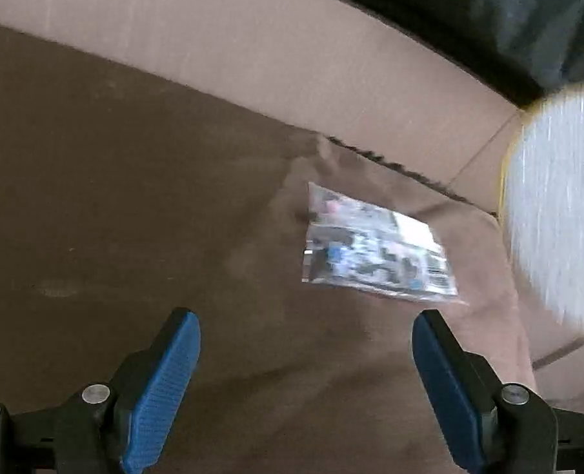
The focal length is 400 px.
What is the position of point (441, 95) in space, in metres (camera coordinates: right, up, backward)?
(0.102, 0.096, -0.246)

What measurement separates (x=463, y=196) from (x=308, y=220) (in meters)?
0.16

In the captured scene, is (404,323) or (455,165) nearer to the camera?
(404,323)

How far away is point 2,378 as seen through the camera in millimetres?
114

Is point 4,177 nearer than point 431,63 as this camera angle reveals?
Yes

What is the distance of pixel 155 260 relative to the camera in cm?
17.3

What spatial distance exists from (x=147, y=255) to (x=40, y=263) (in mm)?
50

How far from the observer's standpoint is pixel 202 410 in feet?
0.47

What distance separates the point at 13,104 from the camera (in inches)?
7.18

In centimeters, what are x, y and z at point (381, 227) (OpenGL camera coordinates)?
(5.6, 0.6, -24.7)

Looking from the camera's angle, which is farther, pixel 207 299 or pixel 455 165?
pixel 455 165

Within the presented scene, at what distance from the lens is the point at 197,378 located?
0.15m

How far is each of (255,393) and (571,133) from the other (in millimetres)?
168

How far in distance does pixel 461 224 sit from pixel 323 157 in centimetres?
12.3

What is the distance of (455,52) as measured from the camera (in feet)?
0.70

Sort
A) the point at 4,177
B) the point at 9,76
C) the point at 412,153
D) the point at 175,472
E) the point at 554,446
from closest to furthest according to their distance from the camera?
the point at 554,446, the point at 175,472, the point at 4,177, the point at 9,76, the point at 412,153

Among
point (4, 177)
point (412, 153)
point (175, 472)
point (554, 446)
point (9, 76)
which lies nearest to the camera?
point (554, 446)

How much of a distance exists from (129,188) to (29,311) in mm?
82

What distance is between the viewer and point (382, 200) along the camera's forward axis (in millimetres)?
268

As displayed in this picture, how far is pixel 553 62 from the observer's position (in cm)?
18.8

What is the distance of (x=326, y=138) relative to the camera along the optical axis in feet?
0.93

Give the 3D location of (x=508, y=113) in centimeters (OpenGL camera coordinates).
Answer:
(15.7, 8.8, -24.7)

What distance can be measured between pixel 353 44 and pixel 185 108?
115 millimetres
